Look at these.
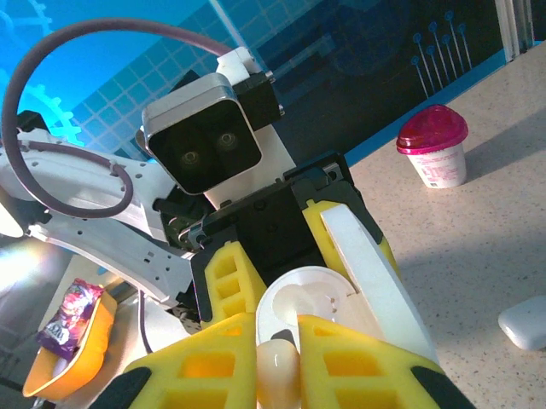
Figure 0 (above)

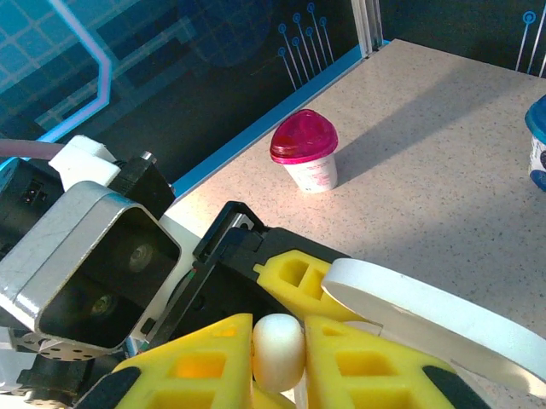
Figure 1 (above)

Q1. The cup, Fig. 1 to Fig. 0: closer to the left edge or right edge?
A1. Right edge.

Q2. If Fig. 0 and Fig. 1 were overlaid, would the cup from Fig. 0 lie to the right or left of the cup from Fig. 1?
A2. Right.

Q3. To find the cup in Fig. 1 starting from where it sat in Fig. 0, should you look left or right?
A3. Left.

